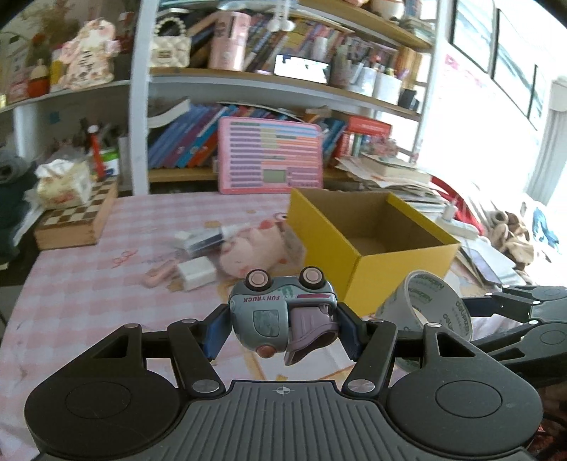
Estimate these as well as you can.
**Question:** Distance between the pink stick at [160, 275] and the dark tube at [207, 241] please
**Answer:** roughly 9.7 centimeters

**Question:** Tell me how far into the scene the pink stick at [160, 275] sits, measured from the camera.
**Answer:** roughly 37.3 centimeters

**Question:** What's the straight distance from the grey toy truck at [280, 316] over to the surface at [386, 317]?
**Answer:** roughly 11.0 centimeters

**Question:** Quick one: depth of the grey toy truck at [280, 316]?
**Answer:** roughly 12.4 centimeters

**Question:** The dark tube at [207, 241] — depth?
**Answer:** roughly 42.3 centimeters

